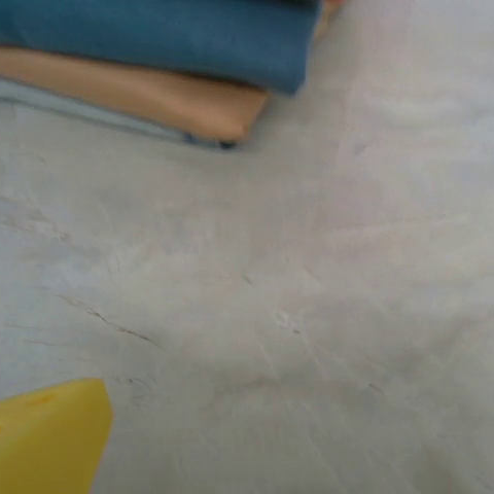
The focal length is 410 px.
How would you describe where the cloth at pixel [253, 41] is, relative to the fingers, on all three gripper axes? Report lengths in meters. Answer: left 0.02 / up 0.08 / forward 0.09
